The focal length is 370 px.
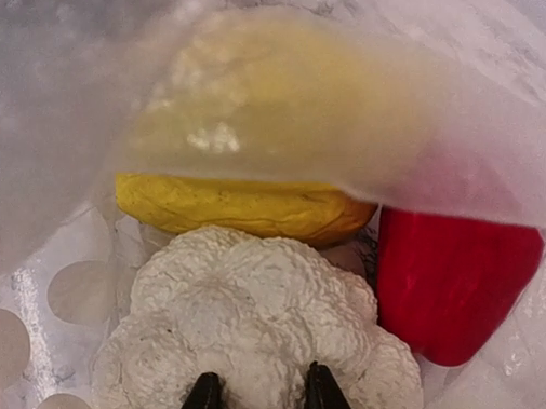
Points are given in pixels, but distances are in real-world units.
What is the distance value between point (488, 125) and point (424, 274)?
6.12 inches

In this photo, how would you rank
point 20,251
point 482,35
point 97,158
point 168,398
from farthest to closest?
point 482,35
point 97,158
point 20,251
point 168,398

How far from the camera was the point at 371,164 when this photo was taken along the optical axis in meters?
0.208

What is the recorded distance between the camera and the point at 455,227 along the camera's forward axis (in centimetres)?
13.6

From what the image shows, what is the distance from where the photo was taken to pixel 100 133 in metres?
0.213

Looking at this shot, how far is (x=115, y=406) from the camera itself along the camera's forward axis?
9.4 cm

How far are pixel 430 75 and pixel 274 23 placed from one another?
0.124 m

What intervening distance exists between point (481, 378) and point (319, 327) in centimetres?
12.0

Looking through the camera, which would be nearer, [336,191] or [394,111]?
[336,191]

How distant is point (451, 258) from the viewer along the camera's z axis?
0.133 metres

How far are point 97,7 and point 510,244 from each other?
0.345 meters

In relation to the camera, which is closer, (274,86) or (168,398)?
(168,398)

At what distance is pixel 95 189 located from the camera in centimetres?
19.6

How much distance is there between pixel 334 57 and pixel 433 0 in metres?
0.156

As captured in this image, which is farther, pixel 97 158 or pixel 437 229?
pixel 97 158

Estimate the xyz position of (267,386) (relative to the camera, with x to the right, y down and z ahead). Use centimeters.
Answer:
(-0.1, 4.3, 8.2)

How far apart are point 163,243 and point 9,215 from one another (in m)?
0.104

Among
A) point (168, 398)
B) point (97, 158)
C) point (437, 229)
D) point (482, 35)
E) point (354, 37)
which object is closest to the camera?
point (168, 398)

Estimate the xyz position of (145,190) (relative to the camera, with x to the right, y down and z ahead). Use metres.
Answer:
(-0.054, -0.006, 0.151)

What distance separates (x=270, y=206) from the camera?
0.481ft

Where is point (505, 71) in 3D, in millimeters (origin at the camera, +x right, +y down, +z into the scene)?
(197, -110, 259)

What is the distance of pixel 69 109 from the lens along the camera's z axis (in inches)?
8.73

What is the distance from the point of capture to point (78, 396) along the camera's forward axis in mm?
141
